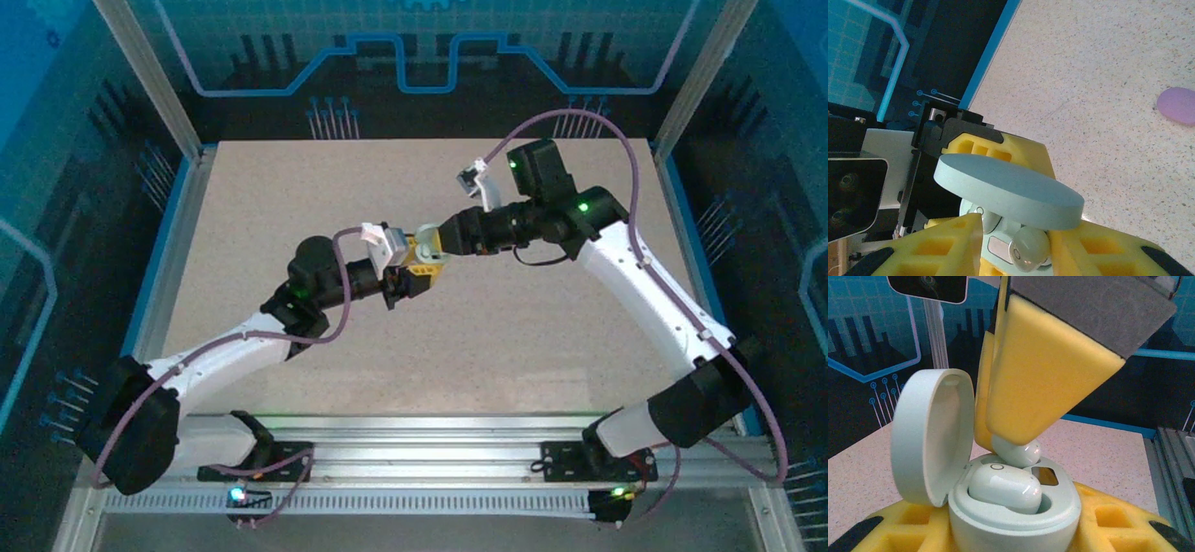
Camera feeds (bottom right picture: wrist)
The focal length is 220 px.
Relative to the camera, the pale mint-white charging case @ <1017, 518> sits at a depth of 5.8 cm.
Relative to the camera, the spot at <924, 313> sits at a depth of 71.2 cm.
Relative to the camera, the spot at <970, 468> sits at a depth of 7.8 cm.
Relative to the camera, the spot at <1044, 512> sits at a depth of 6.1 cm.
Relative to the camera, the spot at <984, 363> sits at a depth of 10.7 cm.
